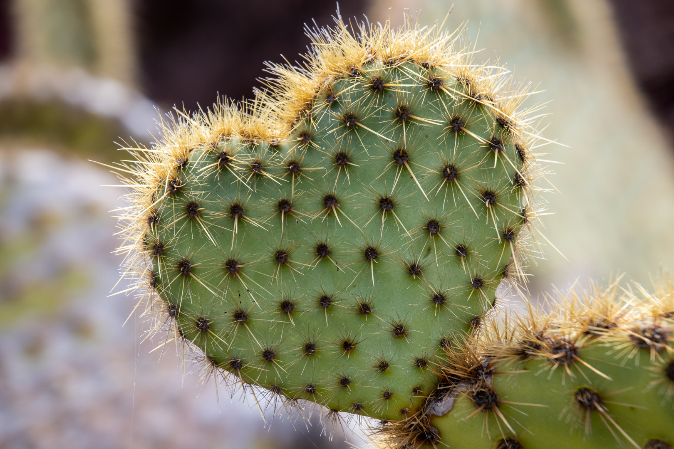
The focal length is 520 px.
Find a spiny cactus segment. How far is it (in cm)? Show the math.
Pixel: (340, 219)
Edges: (158, 327), (532, 112)
Apparent span = √((532 - 158)² + (327 - 112)²) = 431 px
Physical span ≈ 24.0 cm
Distance from the camera = focal length × physical span / apparent span = 520 × 24.0 / 431 = 29.0 cm
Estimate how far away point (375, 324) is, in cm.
29.0
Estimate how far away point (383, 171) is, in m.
0.285
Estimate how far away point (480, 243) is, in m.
0.291
